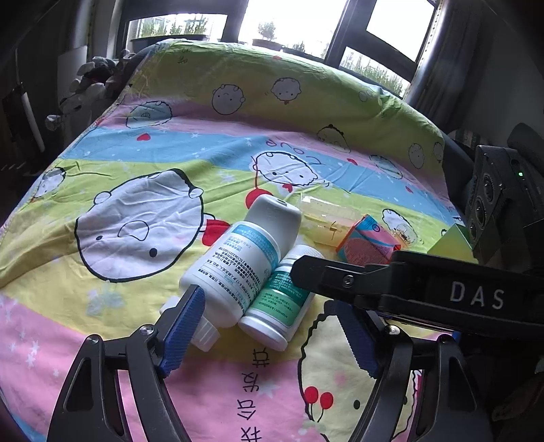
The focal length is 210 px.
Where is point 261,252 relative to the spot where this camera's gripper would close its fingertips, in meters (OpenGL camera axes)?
(-0.005, 0.021, -0.018)

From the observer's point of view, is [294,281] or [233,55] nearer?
[294,281]

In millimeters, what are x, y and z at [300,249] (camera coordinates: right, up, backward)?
(25, -14, -174)

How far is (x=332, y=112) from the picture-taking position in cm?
46.5

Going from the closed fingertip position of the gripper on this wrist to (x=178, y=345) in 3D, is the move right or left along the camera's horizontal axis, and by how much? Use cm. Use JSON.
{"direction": "left", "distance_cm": 4.0}

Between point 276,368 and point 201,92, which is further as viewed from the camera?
point 201,92

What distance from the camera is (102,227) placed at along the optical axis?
0.169 metres

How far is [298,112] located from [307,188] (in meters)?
0.282

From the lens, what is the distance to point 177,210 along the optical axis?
0.216m

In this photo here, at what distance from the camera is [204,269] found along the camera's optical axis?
0.423ft

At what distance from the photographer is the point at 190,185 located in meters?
0.247

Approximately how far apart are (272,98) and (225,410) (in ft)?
1.796

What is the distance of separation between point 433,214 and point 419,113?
42.4cm

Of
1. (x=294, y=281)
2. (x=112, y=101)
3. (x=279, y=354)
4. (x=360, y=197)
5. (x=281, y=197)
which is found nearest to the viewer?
(x=294, y=281)

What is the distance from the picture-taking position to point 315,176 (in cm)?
32.5

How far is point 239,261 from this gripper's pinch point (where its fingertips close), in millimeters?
26

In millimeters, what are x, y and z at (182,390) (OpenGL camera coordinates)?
(-60, -108, -105)

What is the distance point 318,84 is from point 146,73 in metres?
0.434

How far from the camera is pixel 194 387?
10.9 centimetres

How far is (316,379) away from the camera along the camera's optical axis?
0.127 metres

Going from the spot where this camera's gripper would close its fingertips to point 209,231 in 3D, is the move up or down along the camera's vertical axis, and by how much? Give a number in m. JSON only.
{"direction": "up", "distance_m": 0.037}

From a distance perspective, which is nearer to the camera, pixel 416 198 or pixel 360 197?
pixel 360 197

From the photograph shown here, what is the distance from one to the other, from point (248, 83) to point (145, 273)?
461 millimetres

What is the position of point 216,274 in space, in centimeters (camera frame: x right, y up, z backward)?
(-3.4, -2.6, -12.8)

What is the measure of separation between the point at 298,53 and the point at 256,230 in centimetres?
127.7

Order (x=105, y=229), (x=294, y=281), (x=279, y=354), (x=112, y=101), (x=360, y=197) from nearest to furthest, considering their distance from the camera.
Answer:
(x=294, y=281), (x=279, y=354), (x=105, y=229), (x=360, y=197), (x=112, y=101)

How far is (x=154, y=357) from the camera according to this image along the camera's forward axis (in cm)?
6.1
